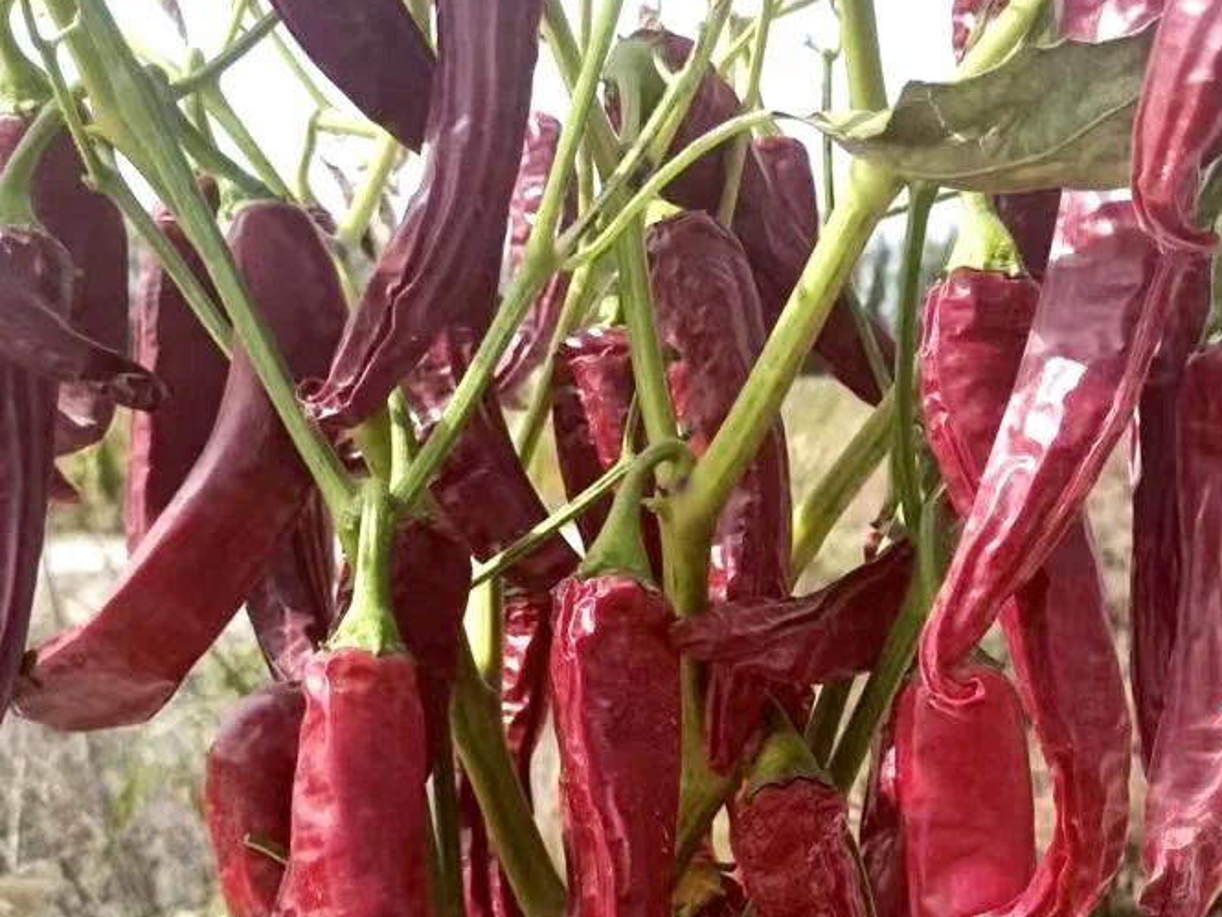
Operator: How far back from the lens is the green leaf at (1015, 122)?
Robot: 45.5 cm
